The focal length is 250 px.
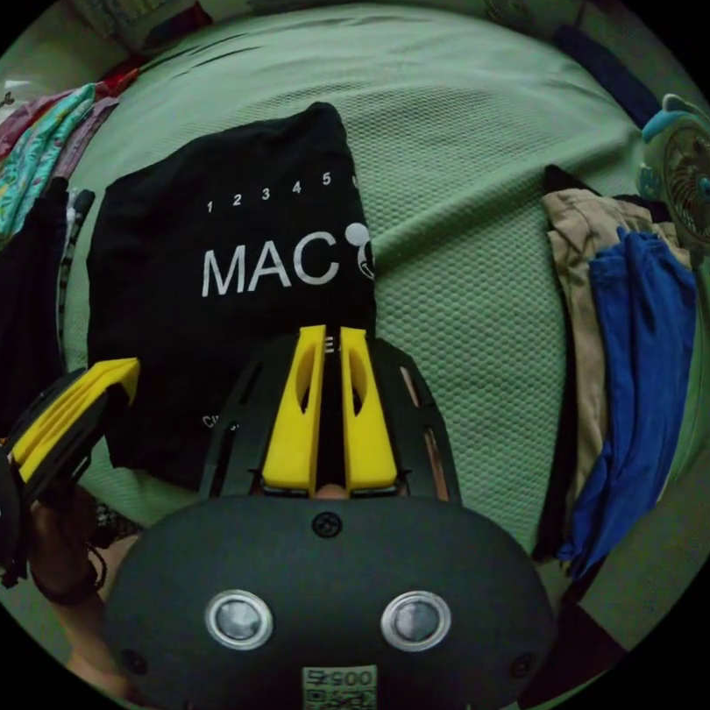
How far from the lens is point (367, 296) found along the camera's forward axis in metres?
0.169

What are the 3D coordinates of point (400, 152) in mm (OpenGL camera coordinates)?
(49, 198, -190)

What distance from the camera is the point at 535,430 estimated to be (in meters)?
0.170

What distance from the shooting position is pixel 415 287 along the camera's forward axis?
0.589 ft

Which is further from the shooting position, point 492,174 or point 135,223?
point 492,174

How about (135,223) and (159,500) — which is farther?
(159,500)

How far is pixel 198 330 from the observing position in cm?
16.4

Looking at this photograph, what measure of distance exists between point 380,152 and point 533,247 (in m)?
0.170

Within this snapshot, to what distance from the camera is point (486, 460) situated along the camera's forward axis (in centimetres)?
17.4

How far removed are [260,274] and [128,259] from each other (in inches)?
5.69

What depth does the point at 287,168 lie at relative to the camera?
0.533 ft

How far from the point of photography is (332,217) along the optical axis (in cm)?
15.9

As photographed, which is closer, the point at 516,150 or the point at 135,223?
the point at 135,223

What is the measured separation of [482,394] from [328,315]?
0.132 meters

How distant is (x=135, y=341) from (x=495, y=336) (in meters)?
0.307

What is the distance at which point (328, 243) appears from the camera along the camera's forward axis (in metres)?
0.160

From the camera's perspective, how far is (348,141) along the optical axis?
0.619ft

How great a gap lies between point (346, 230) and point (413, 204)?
73 mm

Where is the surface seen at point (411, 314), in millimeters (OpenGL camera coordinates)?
(43, 30, -180)

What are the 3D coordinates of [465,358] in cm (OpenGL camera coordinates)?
(8.4, -0.4, -17.7)

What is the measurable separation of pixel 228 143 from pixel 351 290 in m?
0.193
